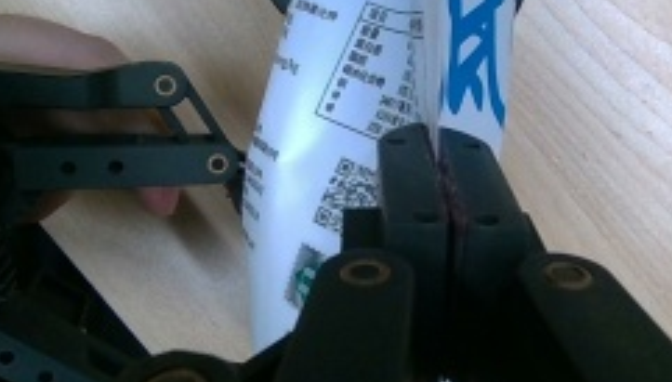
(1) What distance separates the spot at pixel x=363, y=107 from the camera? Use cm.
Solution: I'd say 13.0 cm.
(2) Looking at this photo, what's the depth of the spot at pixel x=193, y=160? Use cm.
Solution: Estimated at 15.1 cm.
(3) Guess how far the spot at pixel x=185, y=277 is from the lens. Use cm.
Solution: Around 26.2 cm.
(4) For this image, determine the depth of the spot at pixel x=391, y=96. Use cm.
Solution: It's 12.9 cm away.
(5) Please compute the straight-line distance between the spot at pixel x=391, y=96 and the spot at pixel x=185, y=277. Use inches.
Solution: Just about 6.4 in.
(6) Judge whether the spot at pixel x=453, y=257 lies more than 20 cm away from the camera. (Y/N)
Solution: N
